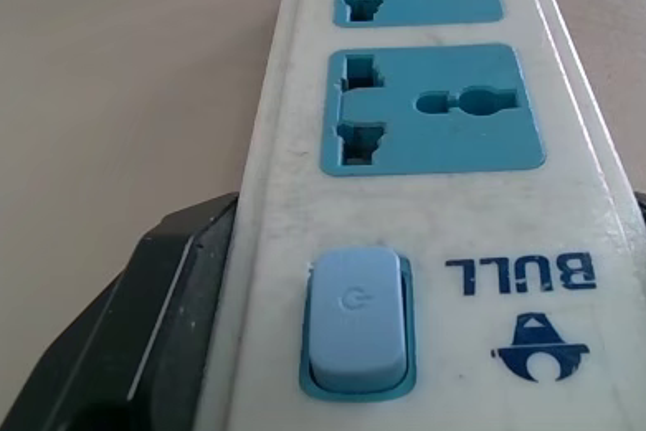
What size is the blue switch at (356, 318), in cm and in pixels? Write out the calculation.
True size ≈ 1.7 cm
Edge pixels: (356, 248), (356, 393)
Size in pixels = 393 - 248 = 145 px
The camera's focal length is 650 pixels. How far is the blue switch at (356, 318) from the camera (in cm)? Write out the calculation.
Distance = focal length * true size / size in pixels = 650 * 1.7 / 145 = 7.6 cm
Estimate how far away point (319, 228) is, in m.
0.085
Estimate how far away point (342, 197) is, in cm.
8.9
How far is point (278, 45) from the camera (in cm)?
12.3
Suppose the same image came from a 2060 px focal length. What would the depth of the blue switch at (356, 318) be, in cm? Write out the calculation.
Distance = focal length * true size / size in pixels = 2060 * 1.7 / 145 = 24.2 cm
